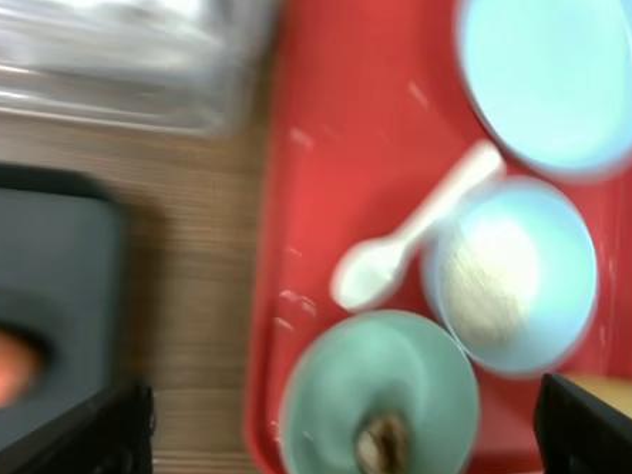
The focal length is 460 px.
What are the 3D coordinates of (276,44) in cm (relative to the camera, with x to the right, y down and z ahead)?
(-2.5, -12.2, 29.5)

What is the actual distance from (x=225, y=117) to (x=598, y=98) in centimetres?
28.8

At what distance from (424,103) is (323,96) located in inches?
2.86

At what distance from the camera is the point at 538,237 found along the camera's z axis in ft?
1.039

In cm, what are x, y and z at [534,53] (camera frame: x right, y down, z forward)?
(16.5, -13.8, 33.5)

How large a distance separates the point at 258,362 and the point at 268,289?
45 mm

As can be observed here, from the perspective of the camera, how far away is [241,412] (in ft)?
0.947

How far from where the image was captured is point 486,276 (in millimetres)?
312

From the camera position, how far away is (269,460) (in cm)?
28.6

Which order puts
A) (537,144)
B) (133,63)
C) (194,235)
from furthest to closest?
(537,144), (194,235), (133,63)

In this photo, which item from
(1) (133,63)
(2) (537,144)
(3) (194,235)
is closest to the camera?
(1) (133,63)

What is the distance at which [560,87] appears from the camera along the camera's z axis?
34.0 centimetres

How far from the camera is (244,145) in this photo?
0.292m

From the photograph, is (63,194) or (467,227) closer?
(63,194)

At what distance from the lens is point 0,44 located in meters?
0.254

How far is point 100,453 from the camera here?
0.079m

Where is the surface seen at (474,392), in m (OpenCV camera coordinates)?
(0.096, 0.094, 0.274)

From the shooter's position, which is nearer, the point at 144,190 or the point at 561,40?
the point at 144,190

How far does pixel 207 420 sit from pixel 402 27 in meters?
0.286

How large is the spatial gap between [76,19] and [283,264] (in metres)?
0.177

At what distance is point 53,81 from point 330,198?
17.0 centimetres

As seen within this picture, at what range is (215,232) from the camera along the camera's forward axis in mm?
287
